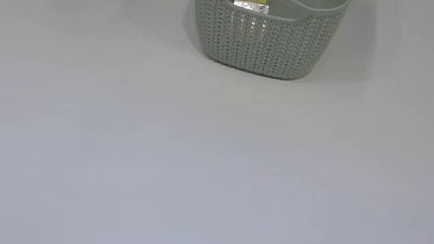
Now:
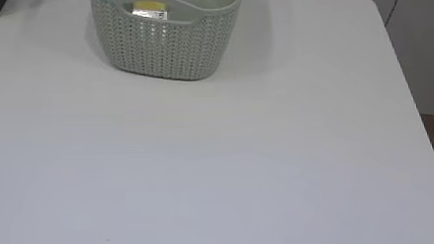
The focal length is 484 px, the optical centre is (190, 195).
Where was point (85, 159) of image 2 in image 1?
[166, 145]
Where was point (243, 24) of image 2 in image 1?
[346, 27]
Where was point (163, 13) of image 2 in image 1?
[264, 7]
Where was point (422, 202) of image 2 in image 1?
out of view
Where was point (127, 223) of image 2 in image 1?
[197, 216]
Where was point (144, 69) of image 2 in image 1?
[237, 62]
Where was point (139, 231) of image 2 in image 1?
[209, 226]
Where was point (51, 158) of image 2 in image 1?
[134, 139]
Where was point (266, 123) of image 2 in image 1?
[355, 135]
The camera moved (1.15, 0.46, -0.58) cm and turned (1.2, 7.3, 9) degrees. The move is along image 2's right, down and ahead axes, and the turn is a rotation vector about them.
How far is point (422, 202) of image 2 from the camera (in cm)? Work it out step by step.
In image 1: out of view, so can't triangulate
Depth ≈ 44.9 cm
